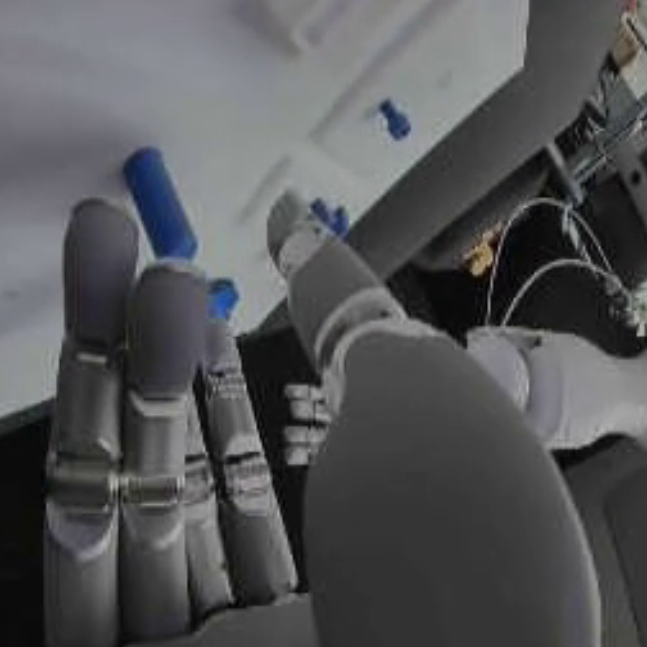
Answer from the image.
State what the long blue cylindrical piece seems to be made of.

Plastic, it seems

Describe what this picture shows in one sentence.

A grey robotic hand reaches over a white surface with several blue pieces on it, with wires and equipment off to the right.

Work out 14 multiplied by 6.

84

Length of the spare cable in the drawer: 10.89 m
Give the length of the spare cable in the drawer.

10.89 m

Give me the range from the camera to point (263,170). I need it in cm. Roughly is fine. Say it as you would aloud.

twenty centimetres

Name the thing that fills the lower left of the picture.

Robotic fingers

